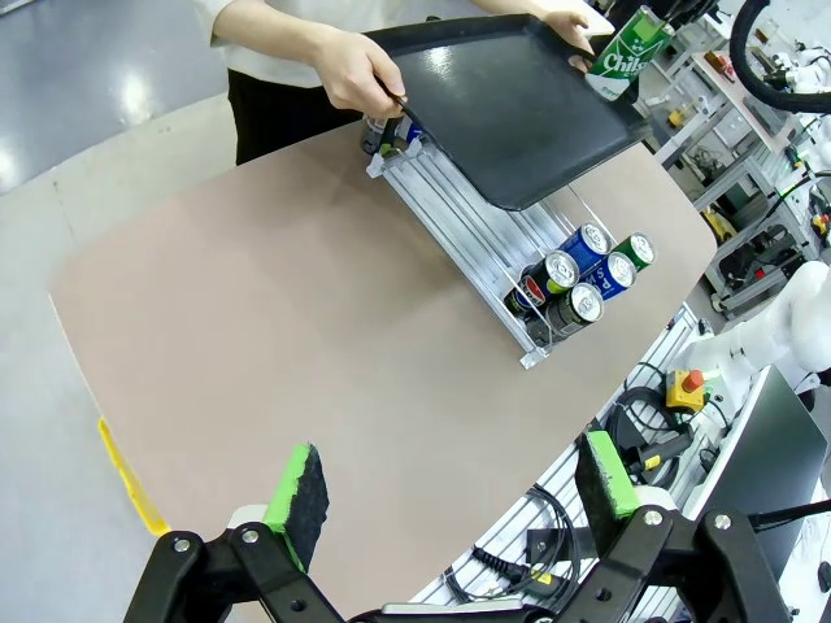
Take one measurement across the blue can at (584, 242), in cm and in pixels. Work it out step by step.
Real span ~ 4.8 cm
Opposite edges: (575, 232), (599, 260)
Span in pixels = sqrt((599 - 575)**2 + (260 - 232)**2) = 37 px
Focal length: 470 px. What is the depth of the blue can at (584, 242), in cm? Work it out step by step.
Distance = focal length * real span / span in pixels = 470 * 4.8 / 37 = 61.0 cm
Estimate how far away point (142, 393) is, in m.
0.47
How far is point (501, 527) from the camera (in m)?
0.70
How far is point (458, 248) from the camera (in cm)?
67.9
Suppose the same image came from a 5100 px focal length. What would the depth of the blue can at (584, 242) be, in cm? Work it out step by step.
Distance = focal length * real span / span in pixels = 5100 * 4.8 / 37 = 661.6 cm
